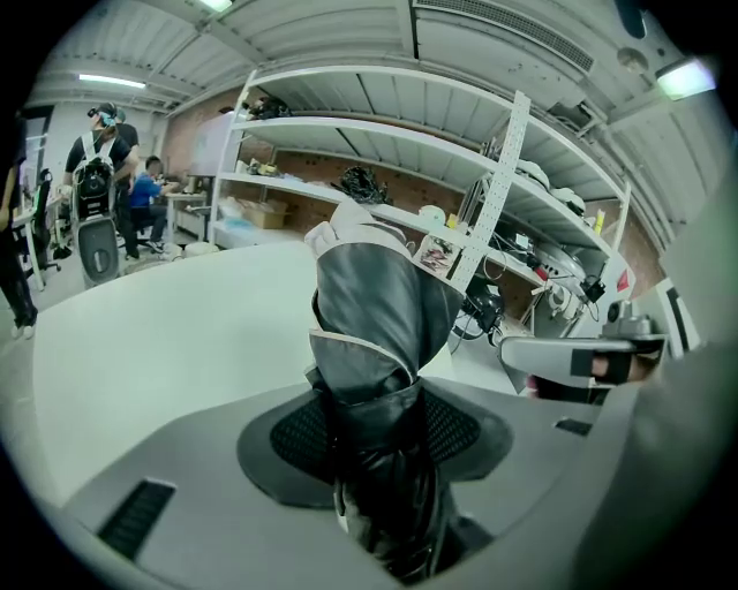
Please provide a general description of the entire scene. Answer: The photograph shows a fisheye view of an indoor workspace with a dark, glossy wrapped object in the foreground, close to a pale surface. Behind it stands a large white shelving unit holding assorted equipment and cables against a brick wall. Several people are visible on the left, including one seated in a blue top and one wearing a device on the back.
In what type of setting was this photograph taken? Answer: An indoor workshop or laboratory
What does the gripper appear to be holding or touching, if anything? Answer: A dark, glossy, folded object with pale edges
Quick one: depth of the spot at pixel (x=486, y=315)? No need to be exact. Answer: 890 mm.
